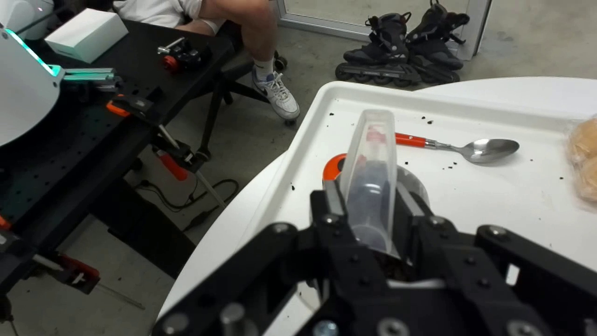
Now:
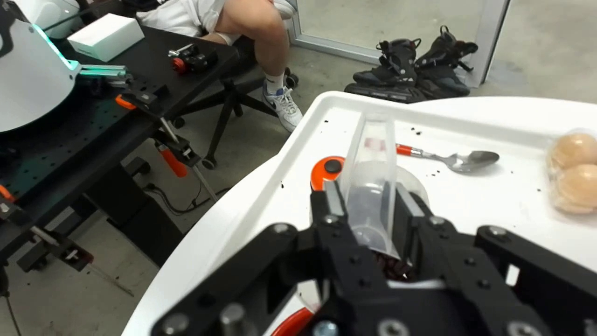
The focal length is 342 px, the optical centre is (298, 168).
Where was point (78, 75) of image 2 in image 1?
[62, 81]
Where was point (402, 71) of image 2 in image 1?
[393, 47]
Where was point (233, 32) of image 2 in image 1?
[218, 17]
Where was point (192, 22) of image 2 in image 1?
[174, 9]
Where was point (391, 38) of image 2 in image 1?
[380, 13]
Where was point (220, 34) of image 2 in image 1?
[205, 20]
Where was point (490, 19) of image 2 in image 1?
out of view
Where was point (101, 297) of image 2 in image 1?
[105, 299]
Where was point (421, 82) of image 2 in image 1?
[413, 58]
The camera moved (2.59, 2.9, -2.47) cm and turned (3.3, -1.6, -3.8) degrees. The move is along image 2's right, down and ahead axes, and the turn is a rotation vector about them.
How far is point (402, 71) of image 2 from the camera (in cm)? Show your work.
Same point in image 1: (393, 47)
Lens distortion: small
With the camera's turn undone = (393, 47) rotated by (-3.3, 1.6, 3.8) degrees = (409, 75)
Shift in x = 409 - 402 = 7 px, too small to triangulate
Depth ~ 167.9 cm
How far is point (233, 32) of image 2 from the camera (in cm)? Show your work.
Same point in image 1: (218, 17)
Lens distortion: small
With the camera's turn undone = (218, 17) rotated by (-3.3, 1.6, 3.8) degrees = (239, 36)
Shift in x = 239 - 233 = 6 px, too small to triangulate
Depth ~ 141.6 cm
